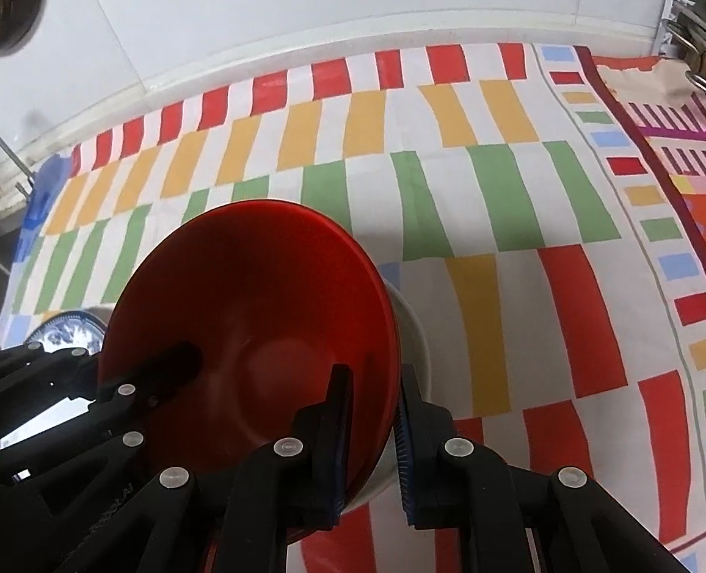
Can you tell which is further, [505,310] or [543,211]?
[543,211]

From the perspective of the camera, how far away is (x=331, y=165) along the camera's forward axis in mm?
299

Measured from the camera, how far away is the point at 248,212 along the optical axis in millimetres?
123

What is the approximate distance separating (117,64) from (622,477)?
0.63m

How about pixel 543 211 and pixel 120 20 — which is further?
pixel 120 20

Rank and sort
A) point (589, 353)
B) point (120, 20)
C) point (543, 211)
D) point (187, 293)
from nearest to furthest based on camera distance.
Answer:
point (187, 293), point (589, 353), point (543, 211), point (120, 20)

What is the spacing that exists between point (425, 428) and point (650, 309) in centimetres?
21.1

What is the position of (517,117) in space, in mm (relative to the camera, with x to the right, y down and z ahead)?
(149, -153, 294)

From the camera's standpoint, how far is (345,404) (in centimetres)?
9.6

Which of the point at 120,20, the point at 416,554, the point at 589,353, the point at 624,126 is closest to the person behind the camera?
the point at 416,554

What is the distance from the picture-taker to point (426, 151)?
0.29 meters

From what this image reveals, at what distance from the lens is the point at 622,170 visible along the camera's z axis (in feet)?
0.81

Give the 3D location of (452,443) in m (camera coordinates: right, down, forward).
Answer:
(0.021, 0.035, 0.075)

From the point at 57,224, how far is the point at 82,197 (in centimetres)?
4.8

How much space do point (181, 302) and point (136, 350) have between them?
2.6cm

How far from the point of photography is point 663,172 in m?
0.24

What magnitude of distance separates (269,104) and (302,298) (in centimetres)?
30.7

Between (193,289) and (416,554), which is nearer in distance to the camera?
(193,289)

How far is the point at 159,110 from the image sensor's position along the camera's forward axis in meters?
0.39

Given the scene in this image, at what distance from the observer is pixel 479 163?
0.27m

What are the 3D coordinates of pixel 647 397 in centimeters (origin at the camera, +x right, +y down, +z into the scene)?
(17.5, 6.9, 16.8)

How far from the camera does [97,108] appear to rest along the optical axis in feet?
1.30

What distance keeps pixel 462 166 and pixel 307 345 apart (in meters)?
0.20
